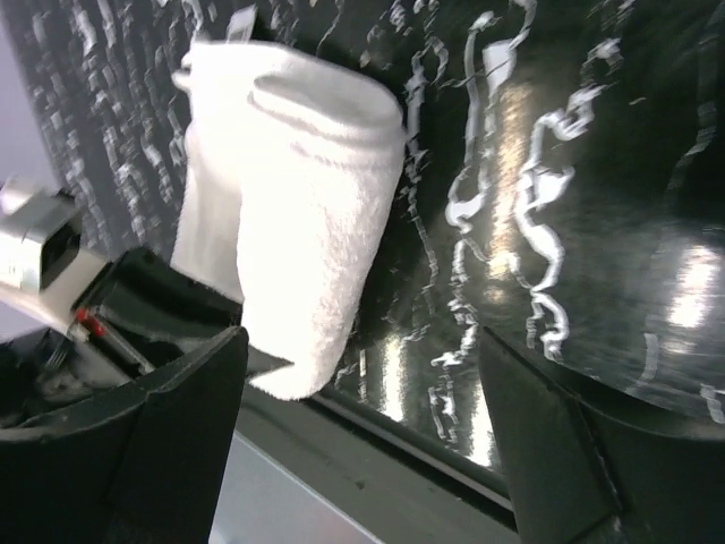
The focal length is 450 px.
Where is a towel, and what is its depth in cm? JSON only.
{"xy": [303, 135], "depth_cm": 20.5}
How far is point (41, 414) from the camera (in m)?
0.289
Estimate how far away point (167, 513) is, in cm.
8.9
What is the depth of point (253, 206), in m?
0.232
